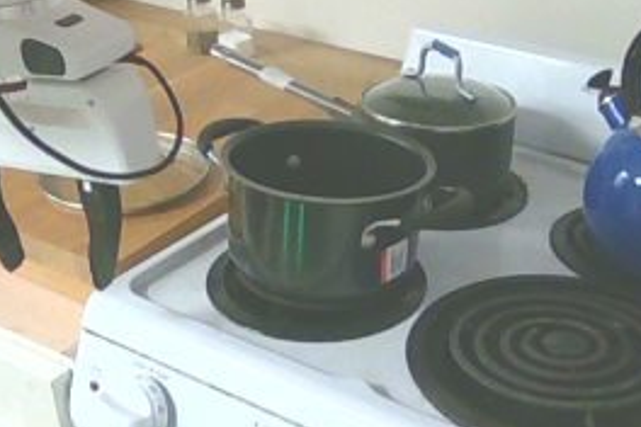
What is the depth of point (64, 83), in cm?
61.2
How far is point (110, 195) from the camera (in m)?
0.680
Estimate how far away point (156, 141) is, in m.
0.655
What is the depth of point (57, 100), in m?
0.633
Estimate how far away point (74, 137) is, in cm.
64.1
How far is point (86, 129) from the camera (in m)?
0.634
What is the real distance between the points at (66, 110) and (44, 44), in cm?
5.4
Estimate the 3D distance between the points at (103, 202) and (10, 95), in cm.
9.4
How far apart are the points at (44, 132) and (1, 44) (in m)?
0.070
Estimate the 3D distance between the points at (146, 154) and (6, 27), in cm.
11.8
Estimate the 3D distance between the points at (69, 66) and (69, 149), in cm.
7.1
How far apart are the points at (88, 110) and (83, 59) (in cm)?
4.0
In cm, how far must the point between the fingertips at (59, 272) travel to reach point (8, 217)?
5.7
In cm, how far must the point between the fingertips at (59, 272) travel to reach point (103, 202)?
9.4
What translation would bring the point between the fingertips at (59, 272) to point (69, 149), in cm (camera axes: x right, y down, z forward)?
3.4, -8.9, -8.6
